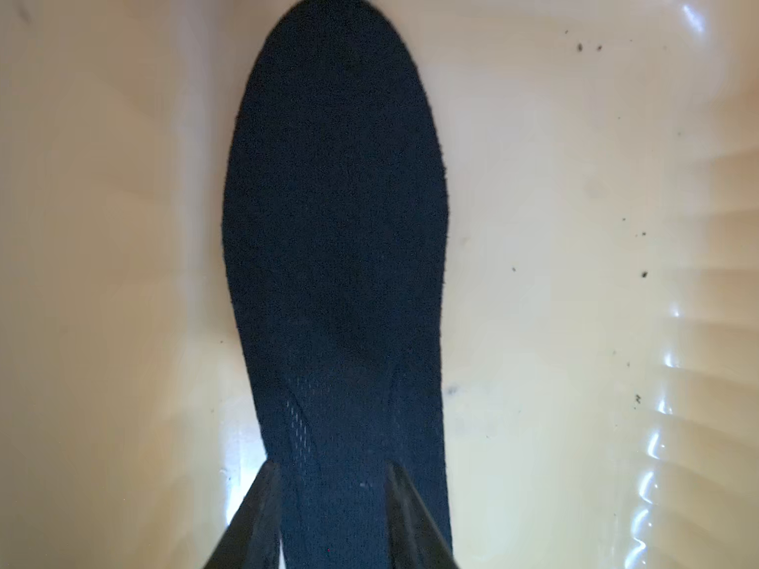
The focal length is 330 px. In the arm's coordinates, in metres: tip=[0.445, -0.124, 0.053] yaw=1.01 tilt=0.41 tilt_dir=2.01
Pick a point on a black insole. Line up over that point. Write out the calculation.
Black insole: pixel (336, 190)
Where the gripper would land: (322, 437)
Gap right in the picture ≈ 0.004 m
Gap up in the picture ≈ 0.080 m
Picture right, in the arm's axes = (cos(yaw), sin(yaw)) = (cos(1.01), sin(1.01)) = (0.532, 0.847)
Picture up, in the arm's axes = (-sin(yaw), cos(yaw)) = (-0.847, 0.532)
Move = gap right × picture right + gap up × picture up = 0.004 × (0.532, 0.847) + 0.080 × (-0.847, 0.532) = (-0.066, 0.046) m
Goal = tip + move = (0.445, -0.124) + (-0.066, 0.046) = (0.379, -0.078) m
Length of the move = √((-0.066)² + 0.046²) = 0.080 m
Lined up before moving (within 0.02 m)? 0.080 ≥ 0.02, so no
